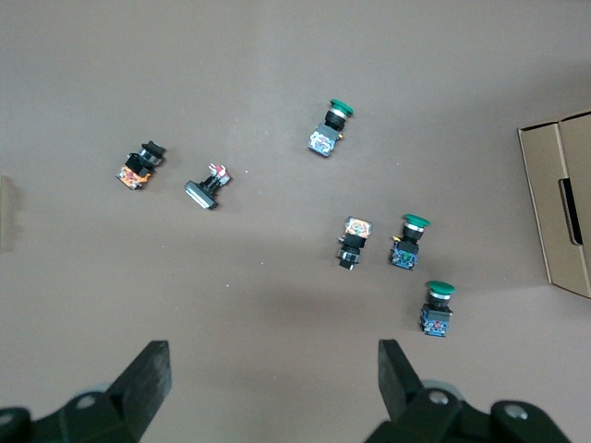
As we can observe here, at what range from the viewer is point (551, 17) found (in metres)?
0.503

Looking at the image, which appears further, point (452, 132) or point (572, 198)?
point (452, 132)

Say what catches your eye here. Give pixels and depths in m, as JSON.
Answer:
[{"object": "cardboard box", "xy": [562, 208], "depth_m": 0.466}]

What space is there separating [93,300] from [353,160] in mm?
481

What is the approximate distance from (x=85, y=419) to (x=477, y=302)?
56.9 cm

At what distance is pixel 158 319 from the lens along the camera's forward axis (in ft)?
1.922

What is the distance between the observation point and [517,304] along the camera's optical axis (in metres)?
0.547

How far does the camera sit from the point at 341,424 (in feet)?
1.922

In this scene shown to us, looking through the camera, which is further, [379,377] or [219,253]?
[219,253]

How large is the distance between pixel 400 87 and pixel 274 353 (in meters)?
0.457

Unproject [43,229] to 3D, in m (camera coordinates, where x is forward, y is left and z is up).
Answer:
(0.581, 0.417, -0.010)

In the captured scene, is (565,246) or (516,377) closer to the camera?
(565,246)

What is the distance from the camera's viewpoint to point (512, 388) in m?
0.561

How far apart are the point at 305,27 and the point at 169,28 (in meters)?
0.206

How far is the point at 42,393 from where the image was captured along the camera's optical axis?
2.012 feet

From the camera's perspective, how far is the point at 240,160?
55.0 centimetres

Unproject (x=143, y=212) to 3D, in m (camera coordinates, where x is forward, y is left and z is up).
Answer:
(0.568, 0.246, 0.016)

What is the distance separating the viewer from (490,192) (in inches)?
20.96
